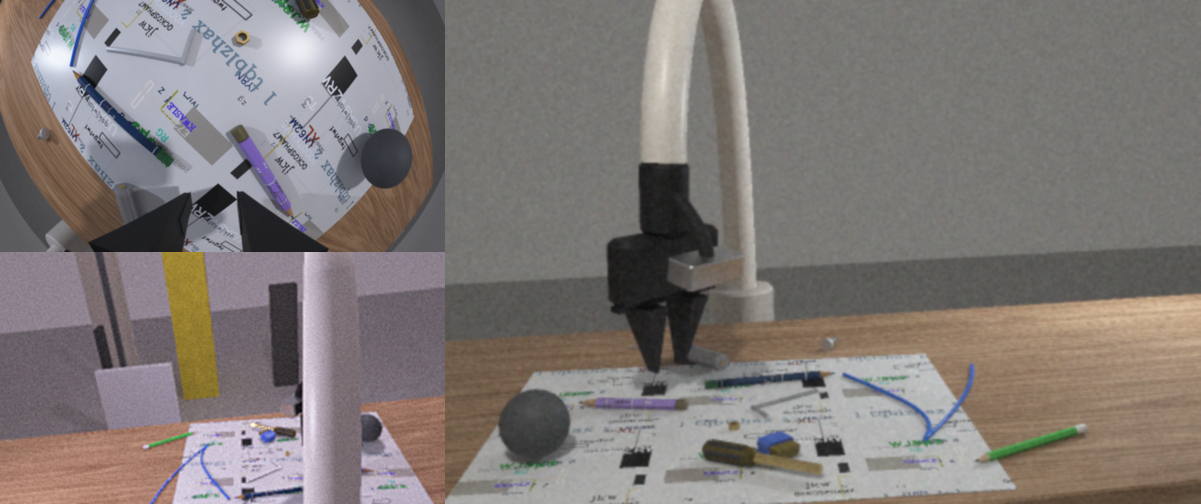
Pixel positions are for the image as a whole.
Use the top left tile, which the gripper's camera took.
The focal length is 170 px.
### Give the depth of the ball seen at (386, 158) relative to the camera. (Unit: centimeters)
8.8cm

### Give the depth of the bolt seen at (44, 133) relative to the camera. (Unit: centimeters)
11.9cm

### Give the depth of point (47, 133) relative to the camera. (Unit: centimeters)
12.4cm

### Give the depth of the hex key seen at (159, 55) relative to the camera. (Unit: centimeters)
11.4cm

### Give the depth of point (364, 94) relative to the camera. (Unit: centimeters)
12.2cm

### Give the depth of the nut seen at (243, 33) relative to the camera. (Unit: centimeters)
11.2cm

